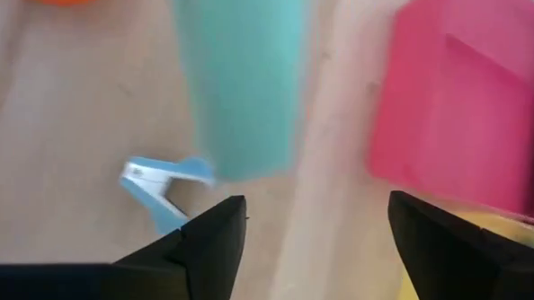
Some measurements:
Right now, the pink bin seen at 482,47 is 320 millimetres from the gripper tips.
Right now, the light blue stapler remover seen at 148,174 is 116 millimetres from the gripper tips.
